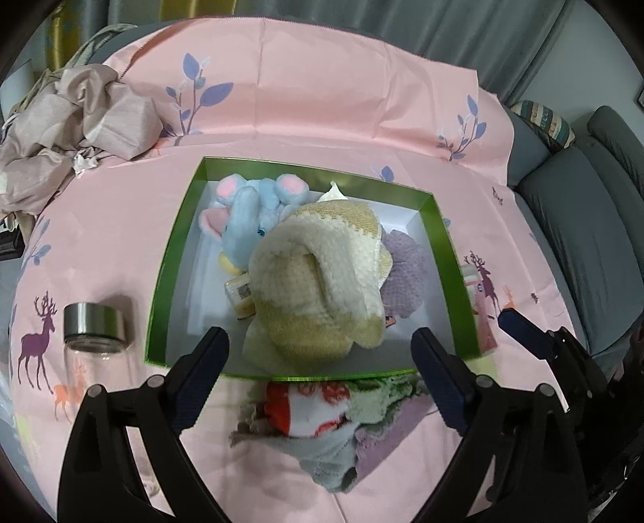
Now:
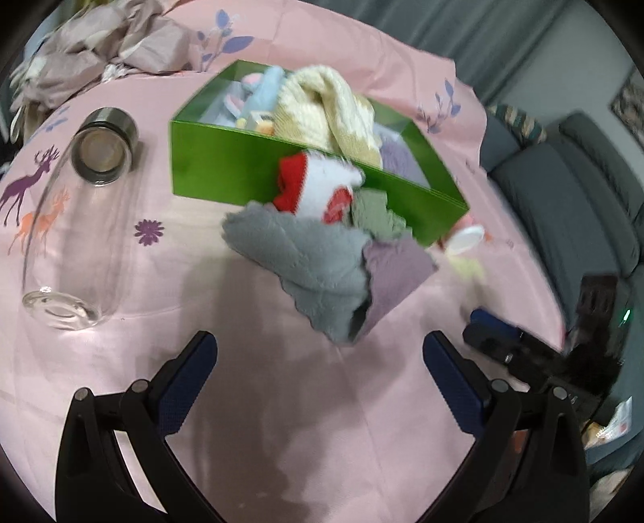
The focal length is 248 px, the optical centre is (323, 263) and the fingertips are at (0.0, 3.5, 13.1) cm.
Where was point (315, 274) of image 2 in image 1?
[311, 456]
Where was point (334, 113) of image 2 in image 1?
[325, 283]
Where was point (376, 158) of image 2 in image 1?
[378, 323]
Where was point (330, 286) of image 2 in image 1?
[325, 460]
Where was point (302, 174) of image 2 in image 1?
[286, 421]
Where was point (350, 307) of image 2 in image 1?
[342, 471]
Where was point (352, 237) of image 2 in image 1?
[343, 432]
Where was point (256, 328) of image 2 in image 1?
[264, 483]
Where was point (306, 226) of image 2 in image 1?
[297, 441]
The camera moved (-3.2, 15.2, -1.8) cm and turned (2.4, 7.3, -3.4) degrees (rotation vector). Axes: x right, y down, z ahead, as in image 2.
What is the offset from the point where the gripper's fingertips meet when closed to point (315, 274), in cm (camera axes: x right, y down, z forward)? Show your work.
Same point in image 1: (311, 456)
Lens distortion: too large to triangulate
Depth by eye ≈ 16.1 cm
Right of the camera = (x − centre x) × depth ÷ focal length = (315 − 323) × 16.1 ÷ 248 = -0.5 cm
Down from the camera = (y − centre y) × depth ÷ focal length = (274 − 263) × 16.1 ÷ 248 = 0.7 cm
Offset = (right, down, depth) − fingertips = (-0.5, 0.7, 16.1) − (0.0, 3.5, 13.1) = (-0.5, -2.8, 3.0) cm
Between the fingers? no
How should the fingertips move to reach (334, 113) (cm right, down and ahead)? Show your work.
Same point in image 1: (325, 283)
Lens distortion: too large to triangulate
Depth by eye ≈ 18.5 cm
Right of the camera ≈ 1.0 cm
Down from the camera ≈ -12.9 cm
Offset = (right, down, depth) − fingertips = (1.0, -12.9, 18.5) − (0.0, 3.5, 13.1) = (1.0, -16.4, 5.4) cm
Between the fingers? no
